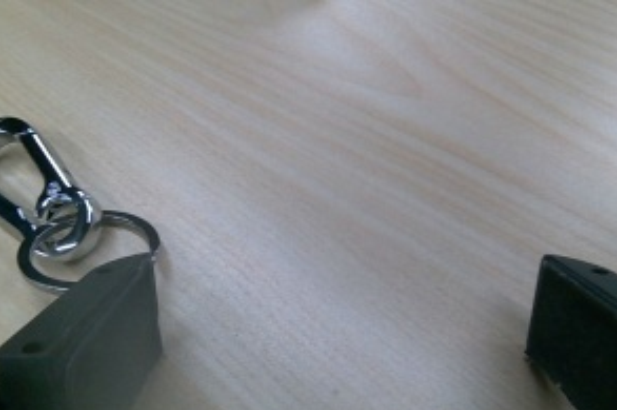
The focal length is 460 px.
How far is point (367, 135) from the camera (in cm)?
13.2
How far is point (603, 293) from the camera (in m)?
0.072
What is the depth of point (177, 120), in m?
0.134
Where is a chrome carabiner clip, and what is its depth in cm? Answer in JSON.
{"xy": [64, 202], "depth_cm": 11.5}
